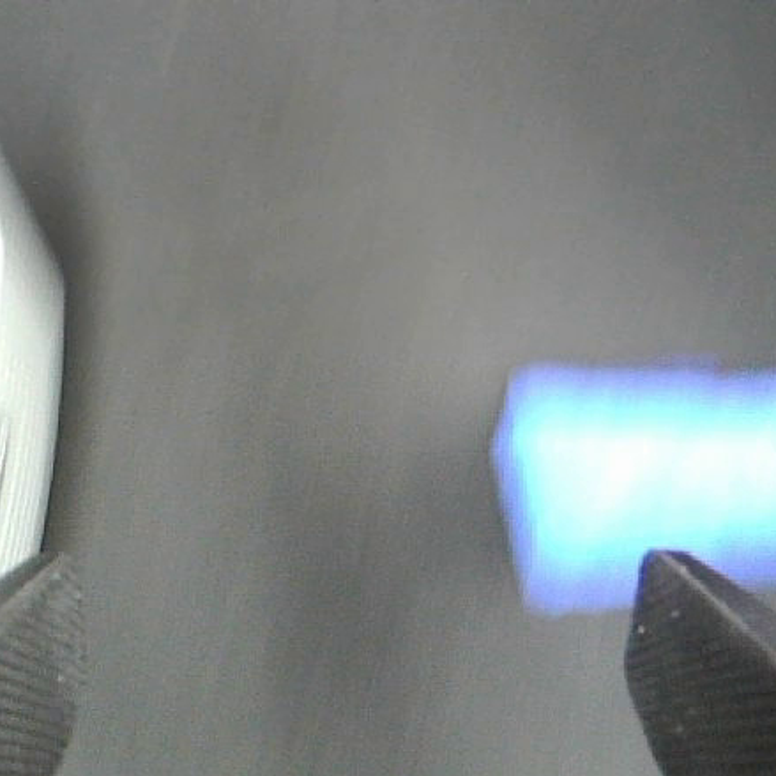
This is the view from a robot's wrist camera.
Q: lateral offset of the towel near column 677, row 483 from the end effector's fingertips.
Something like 7.6 in right.
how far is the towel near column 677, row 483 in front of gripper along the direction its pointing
13.9 in.
